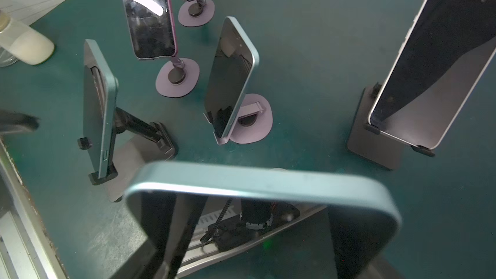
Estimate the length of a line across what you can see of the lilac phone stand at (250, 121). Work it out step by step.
Physical size ≈ 8.5 cm
Edge pixels: (235, 142), (267, 101)
Apparent size = sqrt((267 - 235)^2 + (142 - 101)^2) = 52 px
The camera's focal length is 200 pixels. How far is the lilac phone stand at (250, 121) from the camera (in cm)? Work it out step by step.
Distance = focal length * physical size / apparent size = 200 * 8.5 / 52 = 32.7 cm
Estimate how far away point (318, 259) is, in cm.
6.7
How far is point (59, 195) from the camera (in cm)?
30.8
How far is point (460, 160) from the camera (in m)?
0.272
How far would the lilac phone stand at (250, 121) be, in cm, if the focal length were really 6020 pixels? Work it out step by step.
Distance = focal length * physical size / apparent size = 6020 * 8.5 / 52 = 984.0 cm
